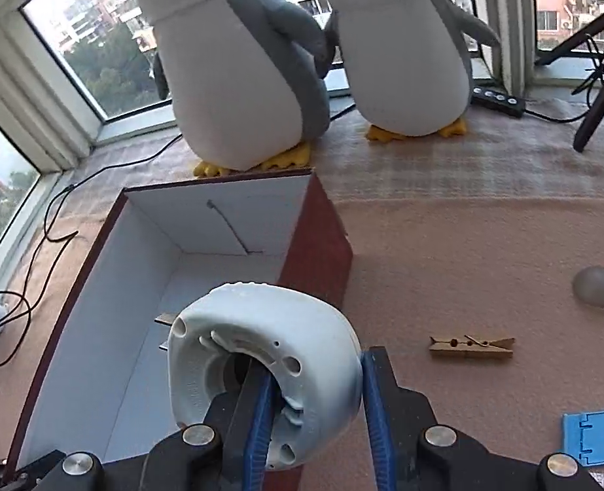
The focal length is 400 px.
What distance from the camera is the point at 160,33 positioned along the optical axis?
0.349m

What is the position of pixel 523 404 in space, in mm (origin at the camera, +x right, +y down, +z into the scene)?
(143, 103, 219)

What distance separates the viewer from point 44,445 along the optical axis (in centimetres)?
24.1

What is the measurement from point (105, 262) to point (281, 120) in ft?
0.723

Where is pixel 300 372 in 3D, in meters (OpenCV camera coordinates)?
(-0.001, 0.031, 0.096)

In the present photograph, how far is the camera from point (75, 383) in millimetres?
280

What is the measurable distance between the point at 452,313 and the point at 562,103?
0.918ft

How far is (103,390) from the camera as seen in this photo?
30.7 centimetres

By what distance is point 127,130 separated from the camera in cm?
62.4

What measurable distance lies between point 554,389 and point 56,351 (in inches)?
14.21

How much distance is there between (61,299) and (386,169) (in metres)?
0.424

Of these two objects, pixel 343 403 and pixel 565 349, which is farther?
pixel 565 349

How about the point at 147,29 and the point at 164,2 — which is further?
the point at 147,29

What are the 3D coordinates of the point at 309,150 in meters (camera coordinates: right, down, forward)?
(0.007, -0.103, 0.433)

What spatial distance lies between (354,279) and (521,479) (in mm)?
261

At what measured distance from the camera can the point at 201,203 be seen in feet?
1.064

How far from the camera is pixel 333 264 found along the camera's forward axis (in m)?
0.291

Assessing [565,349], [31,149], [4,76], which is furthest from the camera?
[31,149]

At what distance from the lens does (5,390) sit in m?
0.397

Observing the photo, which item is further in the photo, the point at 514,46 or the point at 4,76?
the point at 4,76

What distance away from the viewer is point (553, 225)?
283mm

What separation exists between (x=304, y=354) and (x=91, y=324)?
0.893ft

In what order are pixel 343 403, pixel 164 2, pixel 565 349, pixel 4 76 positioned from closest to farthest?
pixel 343 403
pixel 565 349
pixel 164 2
pixel 4 76
